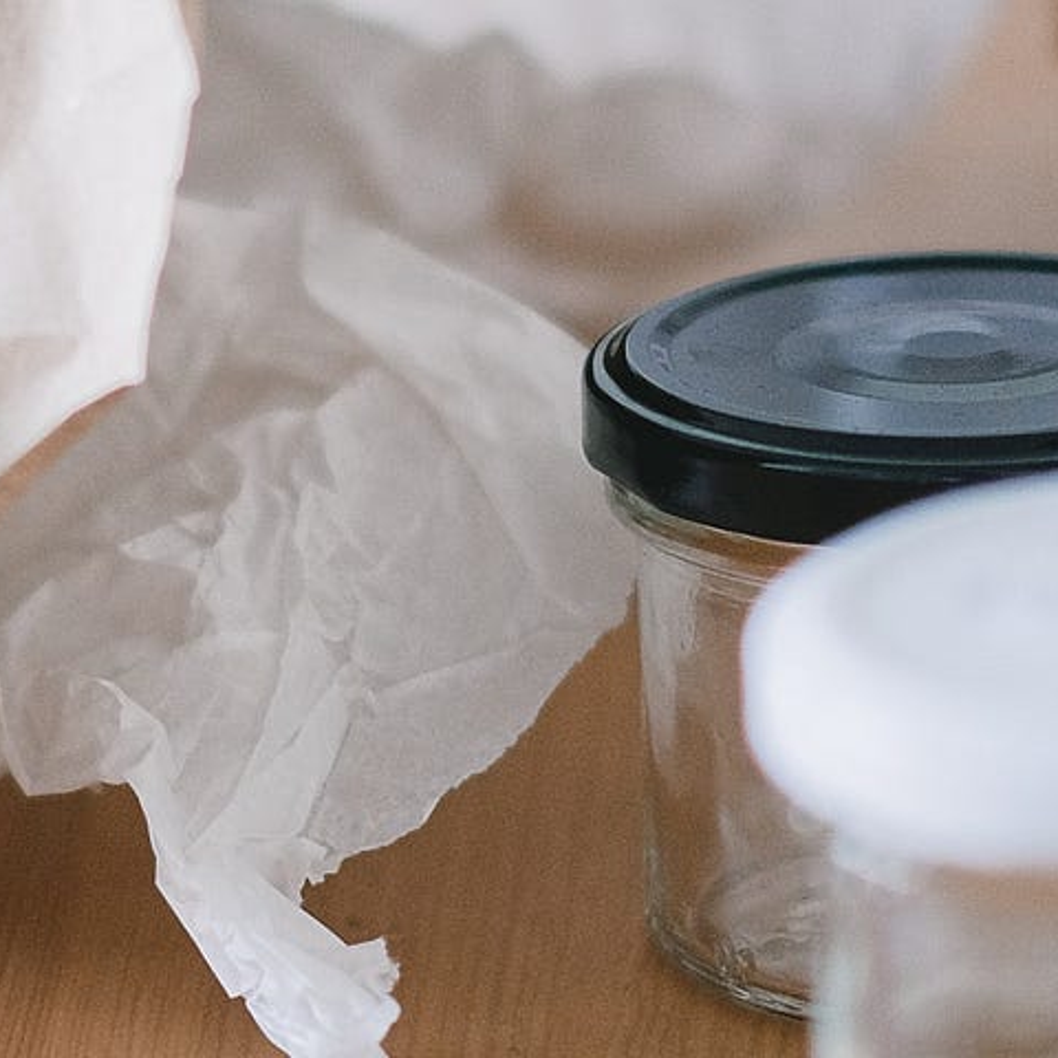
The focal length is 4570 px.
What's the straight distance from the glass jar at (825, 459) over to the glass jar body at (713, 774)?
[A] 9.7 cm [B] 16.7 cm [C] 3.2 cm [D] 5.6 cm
[D] 5.6 cm
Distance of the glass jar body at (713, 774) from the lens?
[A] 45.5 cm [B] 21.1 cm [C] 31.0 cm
[A] 45.5 cm
